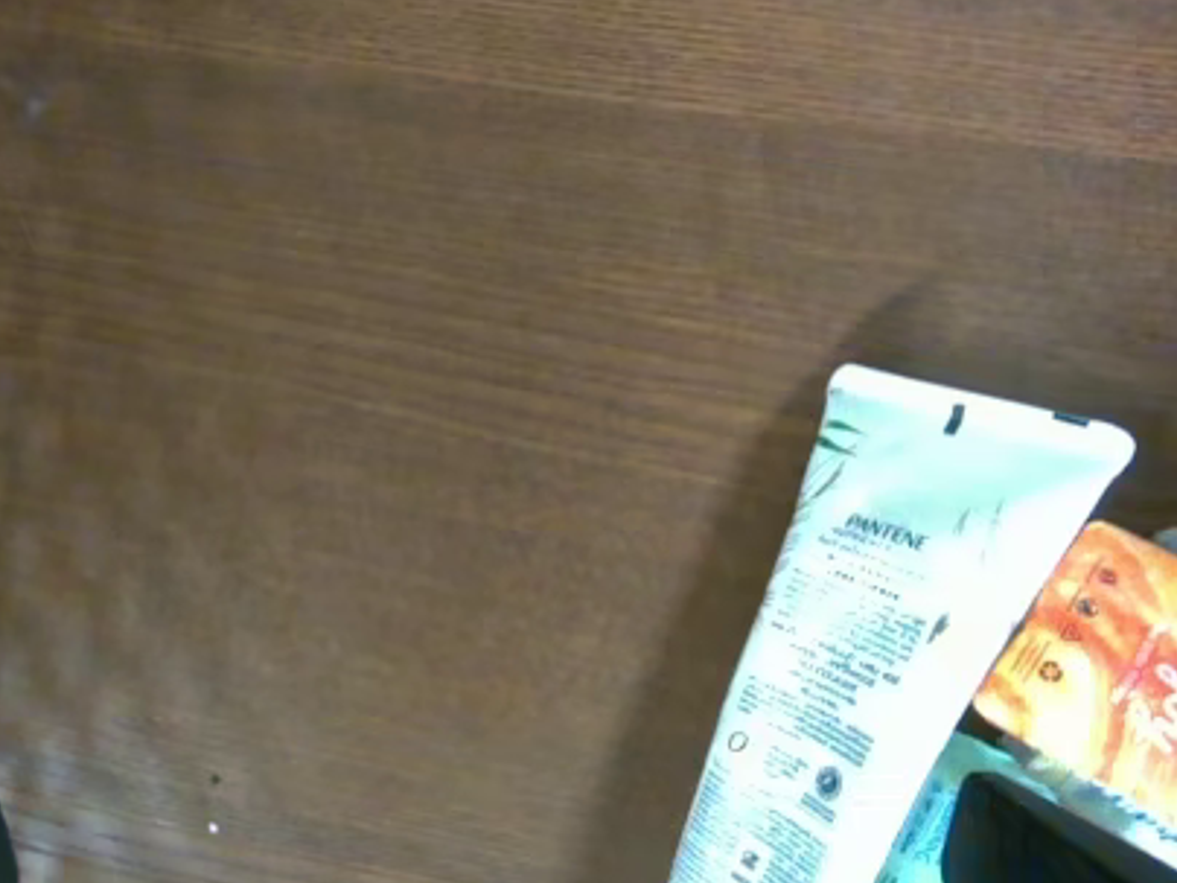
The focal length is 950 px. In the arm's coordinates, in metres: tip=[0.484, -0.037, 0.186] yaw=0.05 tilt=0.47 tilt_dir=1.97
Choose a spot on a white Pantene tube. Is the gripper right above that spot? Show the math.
White Pantene tube: at (954, 485)
Where the gripper would land: (594, 599)
Offset right in the image ≈ 0.090 m
Offset up in the image ≈ 0.035 m
Image right, in the arm's axes = (cos(yaw), sin(yaw)) = (cos(0.05), sin(0.05)) = (0.999, 0.050)
Image up, in the arm's axes = (-sin(yaw), cos(yaw)) = (-0.050, 0.999)
Move = offset right * image right + offset up * image up = 0.090 * (0.999, 0.050) + 0.035 * (-0.050, 0.999) = (0.088, 0.039) m
Target = tip + move = (0.484, -0.037) + (0.088, 0.039) = (0.572, 0.002) m
Length of the move = sqrt(0.088^2 + 0.039^2) = 0.096 m
Lined up (within 0.02 m)? 0.096 >= 0.02, so no
